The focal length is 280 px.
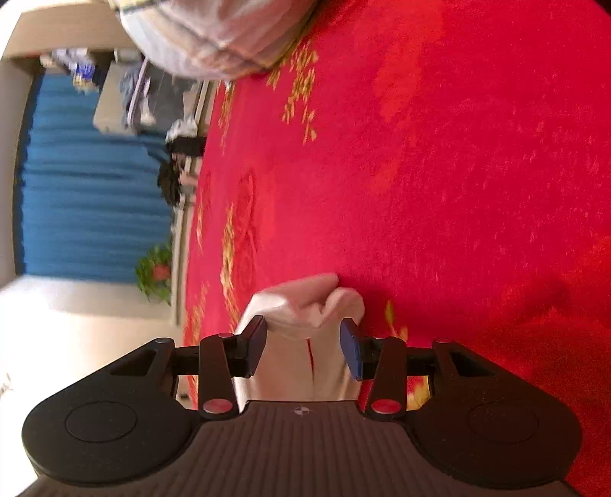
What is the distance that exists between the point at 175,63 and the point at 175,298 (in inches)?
70.04

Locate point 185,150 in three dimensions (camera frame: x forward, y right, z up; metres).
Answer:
(1.646, -0.762, 0.682)

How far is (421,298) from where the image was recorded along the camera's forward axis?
16.9 cm

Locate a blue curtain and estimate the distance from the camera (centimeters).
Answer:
(95, 183), 190.9 centimeters

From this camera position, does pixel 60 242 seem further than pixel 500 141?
Yes

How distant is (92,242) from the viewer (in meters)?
2.045

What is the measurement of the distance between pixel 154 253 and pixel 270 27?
214.8cm

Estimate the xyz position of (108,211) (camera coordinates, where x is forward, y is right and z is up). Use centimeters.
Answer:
(204.2, -168.7, 38.8)

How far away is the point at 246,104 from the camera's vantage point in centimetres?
64.9

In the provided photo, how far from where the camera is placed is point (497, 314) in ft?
0.395

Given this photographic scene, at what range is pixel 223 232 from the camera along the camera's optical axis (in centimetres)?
70.9

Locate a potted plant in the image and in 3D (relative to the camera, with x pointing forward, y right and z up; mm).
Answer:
(154, 271), at (2105, -1212, -122)

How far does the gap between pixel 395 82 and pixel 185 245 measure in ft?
6.029

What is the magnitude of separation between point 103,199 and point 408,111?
257.1cm

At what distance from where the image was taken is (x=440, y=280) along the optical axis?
0.158 metres

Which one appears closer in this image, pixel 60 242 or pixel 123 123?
pixel 123 123

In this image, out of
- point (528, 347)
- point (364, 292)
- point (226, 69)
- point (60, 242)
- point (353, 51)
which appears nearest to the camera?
point (528, 347)

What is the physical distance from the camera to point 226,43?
1.133 ft

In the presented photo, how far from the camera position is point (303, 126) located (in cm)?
35.4
